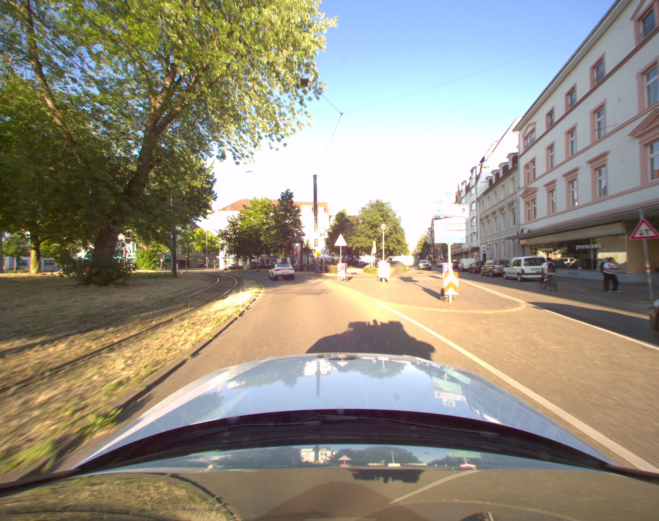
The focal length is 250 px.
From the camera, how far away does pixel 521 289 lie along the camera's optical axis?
508 inches

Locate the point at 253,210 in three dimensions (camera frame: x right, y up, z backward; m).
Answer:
(-14.66, 8.73, -44.78)

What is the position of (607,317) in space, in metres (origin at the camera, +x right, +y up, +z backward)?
(7.28, -1.53, -6.56)

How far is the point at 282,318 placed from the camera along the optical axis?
6.71 metres

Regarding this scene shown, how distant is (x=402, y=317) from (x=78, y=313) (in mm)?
9384

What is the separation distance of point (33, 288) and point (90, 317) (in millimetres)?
9239

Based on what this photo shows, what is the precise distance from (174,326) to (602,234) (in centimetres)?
2320

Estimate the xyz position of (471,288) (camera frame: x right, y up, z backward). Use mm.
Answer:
(7100, -1529, -12772)

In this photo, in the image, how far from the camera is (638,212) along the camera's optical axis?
11.7m

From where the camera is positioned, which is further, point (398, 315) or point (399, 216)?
point (399, 216)

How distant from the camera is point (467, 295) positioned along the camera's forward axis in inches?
410

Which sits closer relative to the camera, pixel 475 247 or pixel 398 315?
pixel 398 315

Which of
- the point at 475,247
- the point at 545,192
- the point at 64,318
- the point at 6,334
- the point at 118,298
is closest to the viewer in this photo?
the point at 6,334

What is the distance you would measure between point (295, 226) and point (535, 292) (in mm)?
30819

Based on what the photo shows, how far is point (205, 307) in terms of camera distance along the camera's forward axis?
9.01 m

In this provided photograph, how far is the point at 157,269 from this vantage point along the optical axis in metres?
37.7

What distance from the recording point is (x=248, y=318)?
695cm

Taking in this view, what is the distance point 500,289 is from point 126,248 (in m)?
20.7

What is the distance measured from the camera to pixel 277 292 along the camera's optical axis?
12.9 metres

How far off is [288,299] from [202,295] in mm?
4987

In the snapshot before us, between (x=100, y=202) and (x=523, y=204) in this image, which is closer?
(x=100, y=202)

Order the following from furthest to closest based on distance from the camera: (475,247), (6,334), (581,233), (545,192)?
(475,247) > (545,192) > (581,233) > (6,334)

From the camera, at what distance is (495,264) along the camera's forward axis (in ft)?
73.4
